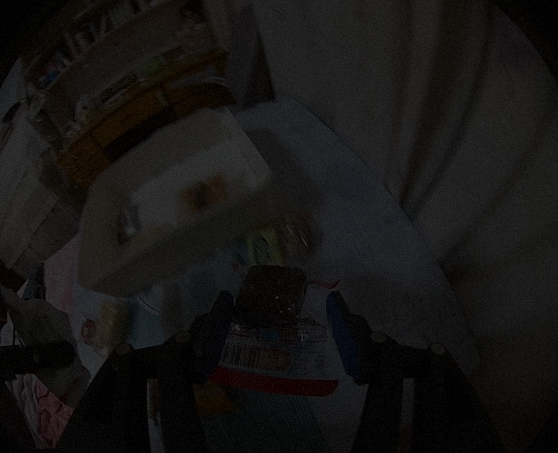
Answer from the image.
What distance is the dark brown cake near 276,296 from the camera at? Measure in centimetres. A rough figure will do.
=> Roughly 11 centimeters
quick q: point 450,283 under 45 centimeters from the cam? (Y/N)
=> Y
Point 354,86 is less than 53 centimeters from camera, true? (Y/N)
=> Y
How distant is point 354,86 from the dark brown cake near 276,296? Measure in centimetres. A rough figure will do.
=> Roughly 29 centimeters
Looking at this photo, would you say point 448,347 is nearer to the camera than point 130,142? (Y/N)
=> Y
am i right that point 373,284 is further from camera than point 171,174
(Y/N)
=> N
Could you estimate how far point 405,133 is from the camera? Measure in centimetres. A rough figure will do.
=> Roughly 19 centimeters
